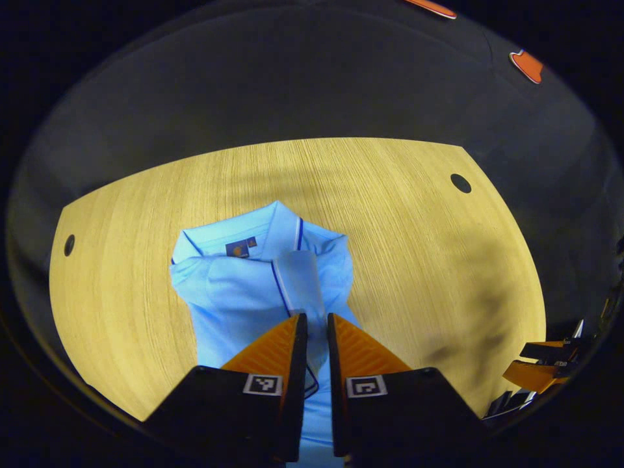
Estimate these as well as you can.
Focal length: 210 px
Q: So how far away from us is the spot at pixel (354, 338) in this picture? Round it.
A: 0.11 m
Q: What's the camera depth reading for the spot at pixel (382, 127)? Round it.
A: 0.36 m
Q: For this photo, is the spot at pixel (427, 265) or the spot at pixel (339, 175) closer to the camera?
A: the spot at pixel (427, 265)
